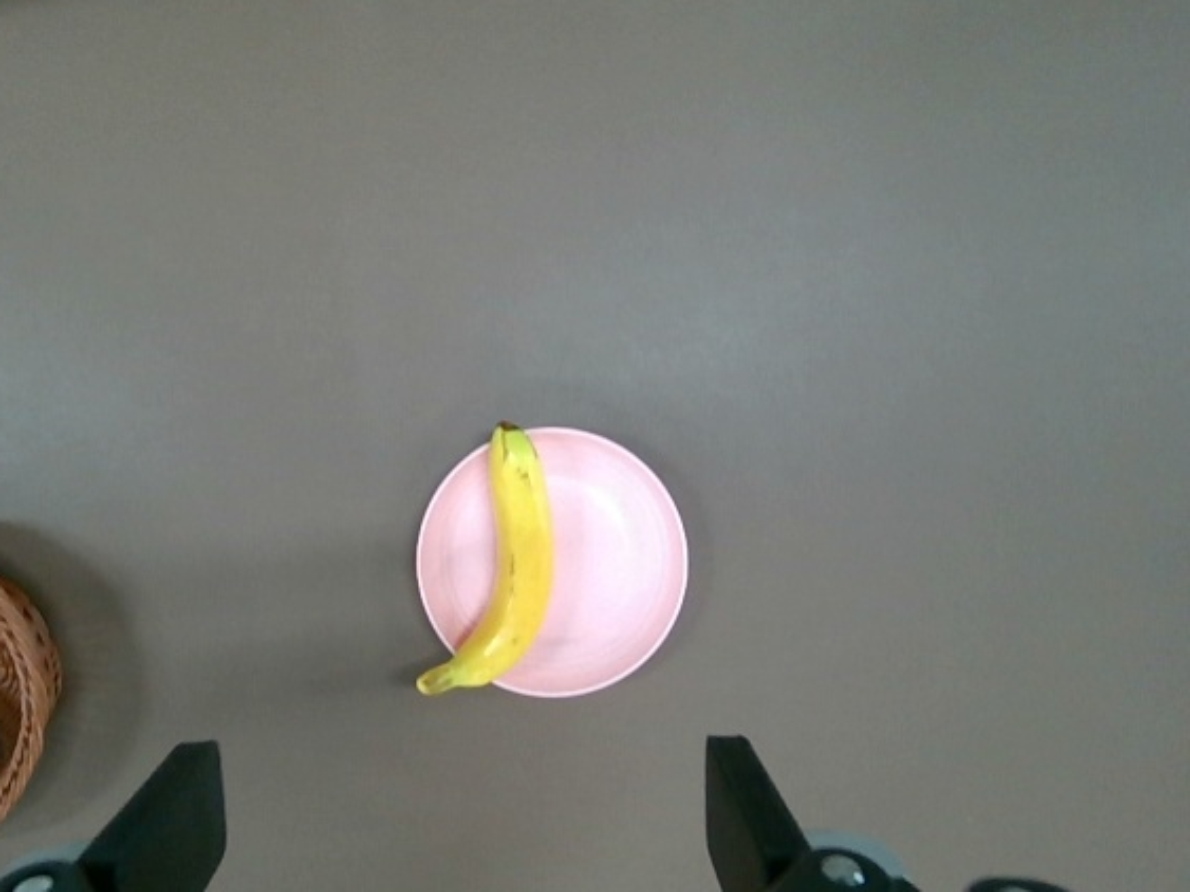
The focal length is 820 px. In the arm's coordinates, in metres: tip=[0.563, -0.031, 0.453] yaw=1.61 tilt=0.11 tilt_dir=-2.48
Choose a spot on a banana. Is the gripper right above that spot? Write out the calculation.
Banana: at (525, 552)
Going straight down, the gripper lands at: (535, 524)
Gap right in the image ≈ -0.008 m
Gap up in the image ≈ -0.020 m
Image right, in the arm's axes = (cos(yaw), sin(yaw)) = (cos(1.61), sin(1.61)) = (-0.039, 0.999)
Image up, in the arm's axes = (-sin(yaw), cos(yaw)) = (-0.999, -0.039)
Move = gap right · image right + gap up · image up = -0.008 · (-0.039, 0.999) + (-0.020) · (-0.999, -0.039) = (0.020, -0.007) m
Goal = tip + move = (0.563, -0.031) + (0.020, -0.007) = (0.583, -0.038) m
Length of the move = √(0.020² + (-0.007)²) = 0.021 m
Lined up (within 0.02 m)? 0.021 ≥ 0.02, so no
